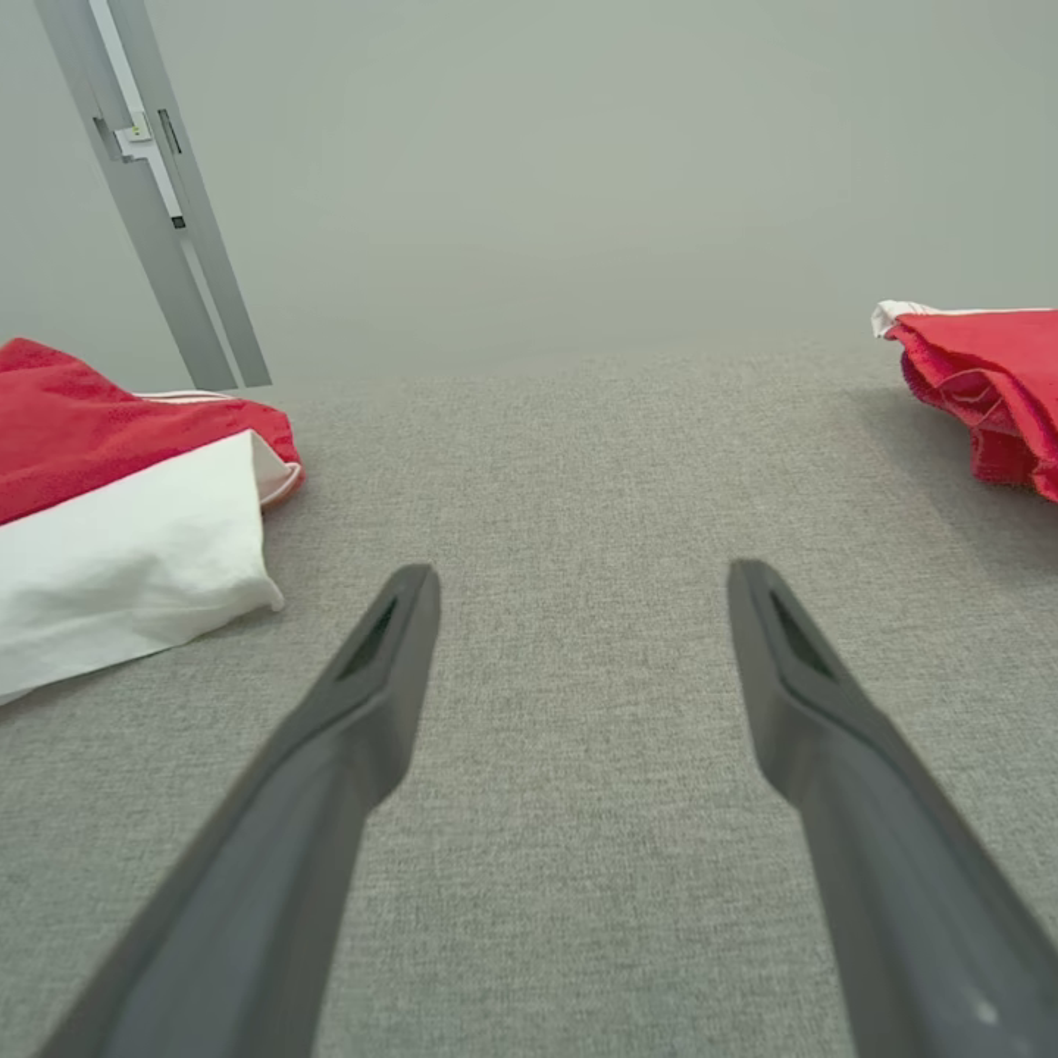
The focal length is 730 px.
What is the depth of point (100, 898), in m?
0.179
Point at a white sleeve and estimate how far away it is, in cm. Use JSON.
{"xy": [94, 582], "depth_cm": 22.8}
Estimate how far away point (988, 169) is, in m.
0.665
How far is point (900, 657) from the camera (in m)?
0.218
